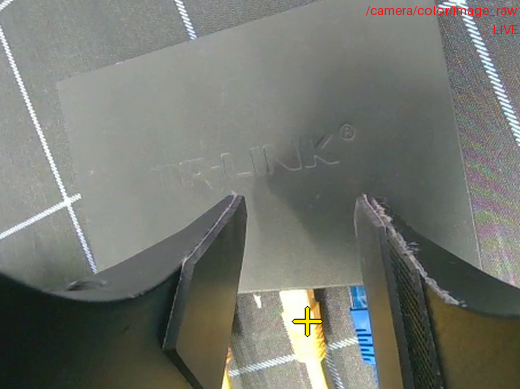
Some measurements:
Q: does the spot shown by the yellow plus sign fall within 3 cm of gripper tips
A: nope
